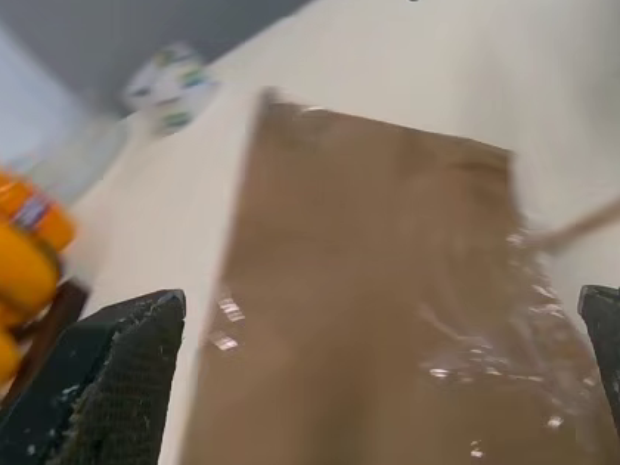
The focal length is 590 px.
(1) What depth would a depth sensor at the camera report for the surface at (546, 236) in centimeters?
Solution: 24
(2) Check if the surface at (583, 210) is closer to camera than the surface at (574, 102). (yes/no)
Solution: yes
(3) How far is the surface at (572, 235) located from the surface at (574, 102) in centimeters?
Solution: 9
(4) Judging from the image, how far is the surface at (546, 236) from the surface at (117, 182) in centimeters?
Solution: 54
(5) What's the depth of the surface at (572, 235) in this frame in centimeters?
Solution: 24
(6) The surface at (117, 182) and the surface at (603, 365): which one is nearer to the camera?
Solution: surface at (603, 365)
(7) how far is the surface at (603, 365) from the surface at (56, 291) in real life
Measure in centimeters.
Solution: 49
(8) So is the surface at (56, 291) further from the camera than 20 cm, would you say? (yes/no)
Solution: yes
